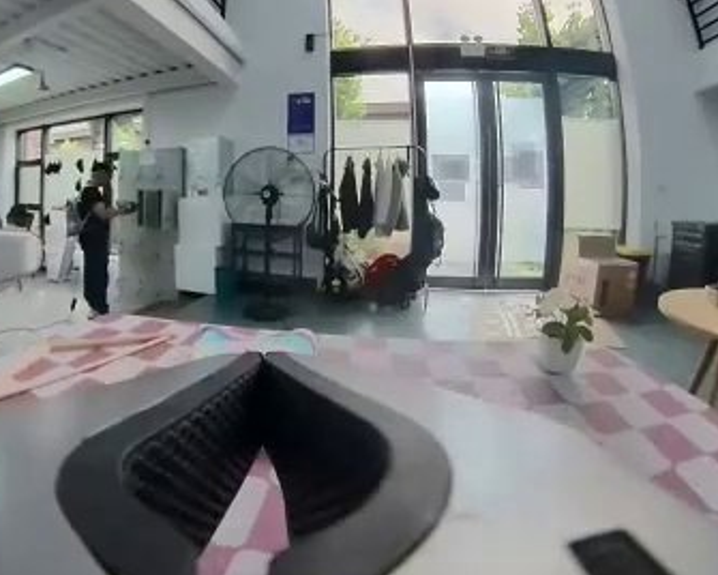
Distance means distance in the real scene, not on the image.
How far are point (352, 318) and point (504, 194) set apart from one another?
2.210m

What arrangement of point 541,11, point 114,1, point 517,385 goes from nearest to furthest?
point 517,385
point 114,1
point 541,11

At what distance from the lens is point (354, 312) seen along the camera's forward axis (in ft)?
9.807

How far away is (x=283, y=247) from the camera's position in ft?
10.746

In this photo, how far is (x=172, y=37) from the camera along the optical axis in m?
1.718

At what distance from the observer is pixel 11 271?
0.099 metres

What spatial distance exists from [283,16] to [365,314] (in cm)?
333.7

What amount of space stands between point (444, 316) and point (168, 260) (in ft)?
9.126

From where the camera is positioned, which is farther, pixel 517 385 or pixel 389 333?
pixel 389 333

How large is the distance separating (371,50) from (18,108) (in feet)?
18.639

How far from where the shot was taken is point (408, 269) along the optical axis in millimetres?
3270

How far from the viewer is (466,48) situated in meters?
3.046

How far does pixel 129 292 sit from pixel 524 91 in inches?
201.45

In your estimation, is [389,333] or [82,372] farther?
[389,333]

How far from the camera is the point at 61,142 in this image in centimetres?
326.4

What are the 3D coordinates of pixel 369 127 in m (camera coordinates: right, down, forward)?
(0.185, -1.735, 3.333)

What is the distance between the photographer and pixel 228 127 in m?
3.049

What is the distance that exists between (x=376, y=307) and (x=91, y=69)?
13.812ft

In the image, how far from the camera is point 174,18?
1.585 metres

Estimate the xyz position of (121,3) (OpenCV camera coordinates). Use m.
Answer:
(-1.437, -1.755, 1.132)

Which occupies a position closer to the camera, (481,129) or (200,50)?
(200,50)

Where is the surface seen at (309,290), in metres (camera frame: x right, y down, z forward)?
(-0.509, 0.044, 3.434)

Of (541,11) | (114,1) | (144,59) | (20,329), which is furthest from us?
(541,11)
